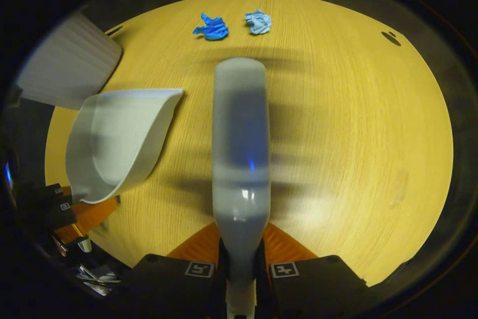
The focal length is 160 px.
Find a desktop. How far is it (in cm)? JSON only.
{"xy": [360, 134], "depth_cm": 14.7}
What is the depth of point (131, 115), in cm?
18.4
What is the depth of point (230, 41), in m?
0.179
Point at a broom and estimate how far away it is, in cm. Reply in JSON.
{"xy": [240, 139], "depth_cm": 9.2}
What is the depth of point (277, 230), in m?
0.111
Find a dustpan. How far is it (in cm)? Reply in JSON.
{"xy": [117, 144], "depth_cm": 18.5}
